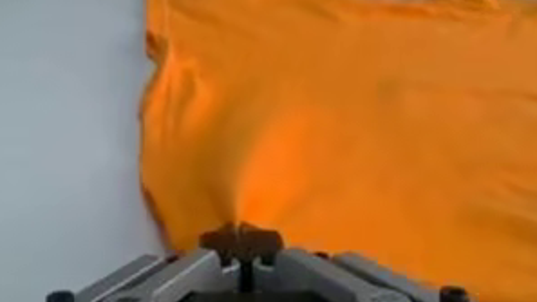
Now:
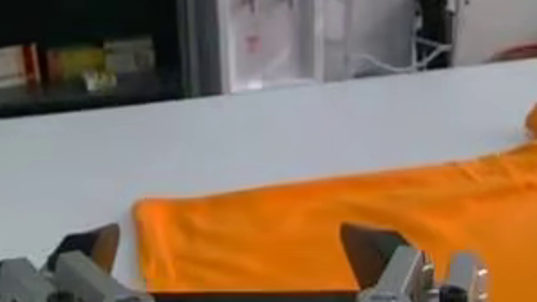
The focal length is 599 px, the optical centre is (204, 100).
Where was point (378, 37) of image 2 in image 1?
out of view
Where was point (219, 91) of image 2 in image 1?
hidden
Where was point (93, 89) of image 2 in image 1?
out of view
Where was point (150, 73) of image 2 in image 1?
out of view
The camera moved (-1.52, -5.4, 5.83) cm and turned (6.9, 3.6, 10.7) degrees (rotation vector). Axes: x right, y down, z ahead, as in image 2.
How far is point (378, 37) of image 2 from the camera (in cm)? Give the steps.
Same point in image 1: out of view, so can't triangulate
Estimated depth ~ 201.9 cm
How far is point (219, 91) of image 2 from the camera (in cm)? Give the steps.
Same point in image 1: hidden, so can't triangulate
Estimated depth ~ 161.5 cm
